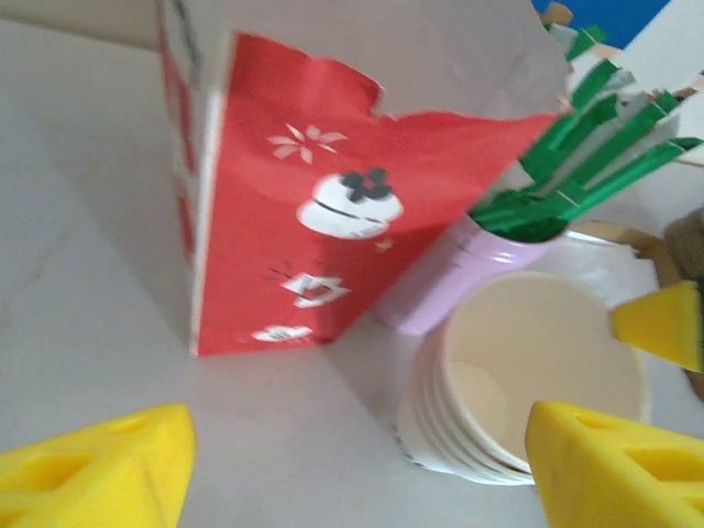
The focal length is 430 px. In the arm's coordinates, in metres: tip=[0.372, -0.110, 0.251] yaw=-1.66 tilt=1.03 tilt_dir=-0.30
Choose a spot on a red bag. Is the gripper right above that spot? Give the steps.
Red bag: pixel (297, 220)
Going straight down, the gripper lands at: (241, 492)
Error right in the image ≈ -0.010 m, after correcting for the viewing angle (in raw pixels, the point is right of the landing spot)
Error up in the image ≈ 0.084 m
Image right, in the arm's axes = (cos(yaw), sin(yaw)) = (cos(-1.66), sin(-1.66)) = (-0.089, -0.996)
Image up, in the arm's axes = (-sin(yaw), cos(yaw)) = (0.996, -0.089)
Move = error right × image right + error up × image up = -0.010 × (-0.089, -0.996) + 0.084 × (0.996, -0.089) = (0.085, 0.002) m
New position = tip + move = (0.372, -0.110) + (0.085, 0.002) = (0.457, -0.108) m
Distance to move = √(0.085² + 0.002²) = 0.085 m
Lined up (within 0.02 m)? 0.085 ≥ 0.02, so no
